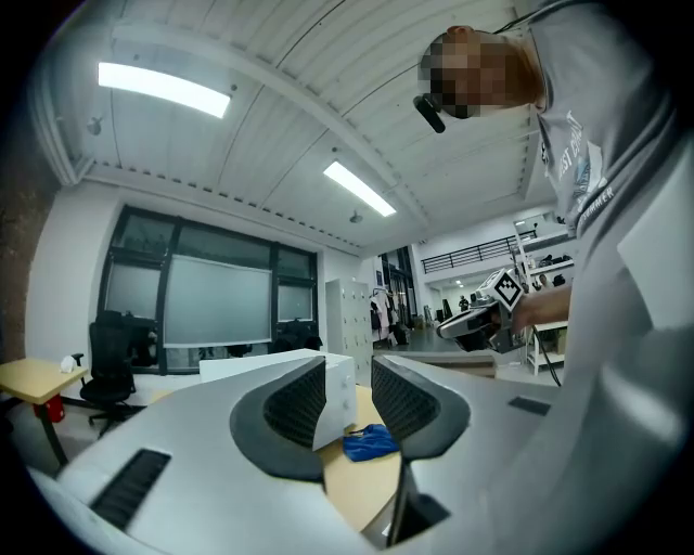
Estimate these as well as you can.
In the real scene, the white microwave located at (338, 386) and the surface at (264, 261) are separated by two hundred ninety-nine centimetres, point to point.
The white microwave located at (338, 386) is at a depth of forty-six centimetres.
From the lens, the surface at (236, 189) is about one hundred ninety-three centimetres away.
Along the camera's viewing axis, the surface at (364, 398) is seventy-one centimetres out.
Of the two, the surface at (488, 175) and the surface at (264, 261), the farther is the surface at (264, 261).
